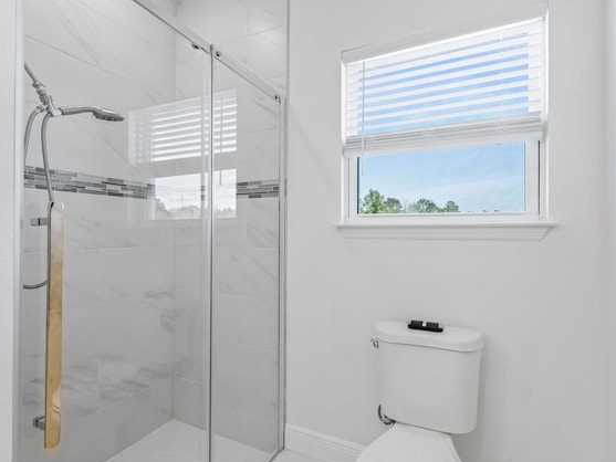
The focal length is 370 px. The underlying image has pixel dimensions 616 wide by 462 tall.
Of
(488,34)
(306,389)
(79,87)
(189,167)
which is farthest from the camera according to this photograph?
(306,389)

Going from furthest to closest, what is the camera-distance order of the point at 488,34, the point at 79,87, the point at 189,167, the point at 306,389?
the point at 306,389, the point at 488,34, the point at 189,167, the point at 79,87

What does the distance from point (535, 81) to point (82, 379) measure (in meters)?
1.90

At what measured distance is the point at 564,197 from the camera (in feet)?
4.53

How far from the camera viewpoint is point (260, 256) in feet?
5.66

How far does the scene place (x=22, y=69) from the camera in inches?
31.3

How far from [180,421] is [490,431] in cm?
121

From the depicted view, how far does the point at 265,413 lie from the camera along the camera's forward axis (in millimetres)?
1779

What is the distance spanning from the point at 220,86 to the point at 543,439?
1842mm

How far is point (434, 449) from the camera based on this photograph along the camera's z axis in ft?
4.16

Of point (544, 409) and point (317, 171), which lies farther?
point (317, 171)

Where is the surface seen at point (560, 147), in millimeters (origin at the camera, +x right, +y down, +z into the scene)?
(950, -315, 1389)

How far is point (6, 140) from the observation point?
1.90ft

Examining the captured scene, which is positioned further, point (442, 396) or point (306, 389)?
point (306, 389)

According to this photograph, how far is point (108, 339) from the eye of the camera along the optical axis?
1.10 m

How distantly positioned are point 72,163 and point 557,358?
1.76 metres

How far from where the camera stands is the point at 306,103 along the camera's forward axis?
1.84 meters

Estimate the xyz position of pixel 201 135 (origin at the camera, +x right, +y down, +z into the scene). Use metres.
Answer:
(-0.39, -0.35, 1.35)

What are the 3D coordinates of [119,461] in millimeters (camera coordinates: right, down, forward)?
(-582, 714, 1151)

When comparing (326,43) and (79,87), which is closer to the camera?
(79,87)

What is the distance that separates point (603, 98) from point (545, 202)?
405mm

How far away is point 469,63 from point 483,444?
1590 mm

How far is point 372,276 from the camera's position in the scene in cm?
170
